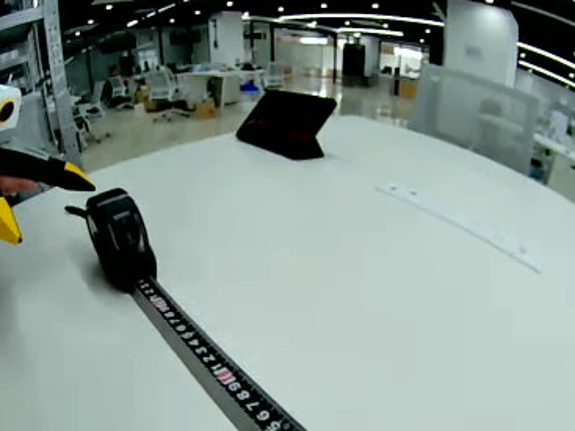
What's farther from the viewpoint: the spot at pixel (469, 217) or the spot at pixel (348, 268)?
the spot at pixel (469, 217)
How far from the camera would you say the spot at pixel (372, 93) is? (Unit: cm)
approx. 529.6cm
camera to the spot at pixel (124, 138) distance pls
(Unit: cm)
approx. 329.2cm
